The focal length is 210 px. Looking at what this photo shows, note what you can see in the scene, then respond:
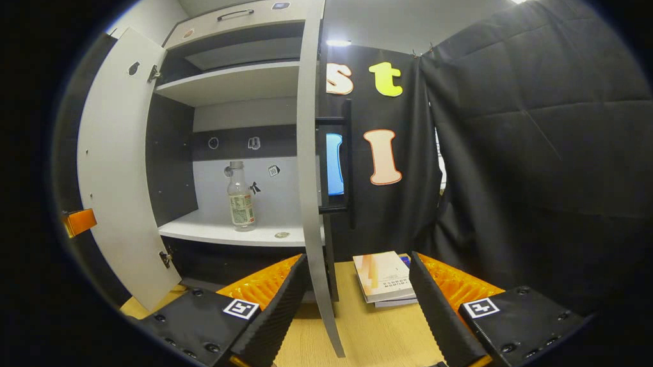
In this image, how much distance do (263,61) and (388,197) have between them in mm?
886

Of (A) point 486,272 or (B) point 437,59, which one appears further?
(B) point 437,59

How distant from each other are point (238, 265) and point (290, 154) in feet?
1.514

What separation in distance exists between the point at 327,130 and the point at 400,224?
0.668 m

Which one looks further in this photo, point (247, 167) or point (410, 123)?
point (410, 123)

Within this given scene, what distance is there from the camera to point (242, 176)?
0.482 m

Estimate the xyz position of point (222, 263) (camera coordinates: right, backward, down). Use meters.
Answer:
(-0.377, -0.607, 0.320)

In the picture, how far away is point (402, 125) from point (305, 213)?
103.2 cm

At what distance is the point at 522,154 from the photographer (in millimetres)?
454

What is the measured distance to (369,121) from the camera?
986 mm

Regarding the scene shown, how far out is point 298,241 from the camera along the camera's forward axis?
0.436 meters

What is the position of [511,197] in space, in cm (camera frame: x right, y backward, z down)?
(67.1, -52.7, 7.4)

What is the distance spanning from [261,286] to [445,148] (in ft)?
3.496

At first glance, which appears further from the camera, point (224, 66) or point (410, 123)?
point (410, 123)

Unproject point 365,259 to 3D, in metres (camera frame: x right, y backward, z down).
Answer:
(0.143, -0.755, 0.345)

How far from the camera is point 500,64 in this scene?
0.447 m

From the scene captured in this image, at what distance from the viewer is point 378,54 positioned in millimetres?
1019

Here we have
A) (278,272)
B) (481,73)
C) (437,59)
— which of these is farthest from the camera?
(437,59)

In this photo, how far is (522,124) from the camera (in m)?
0.435

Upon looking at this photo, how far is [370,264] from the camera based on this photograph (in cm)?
71.2

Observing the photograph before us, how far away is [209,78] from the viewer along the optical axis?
0.362m

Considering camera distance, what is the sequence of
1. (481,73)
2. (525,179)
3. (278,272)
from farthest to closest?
(481,73), (525,179), (278,272)

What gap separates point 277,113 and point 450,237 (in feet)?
3.331
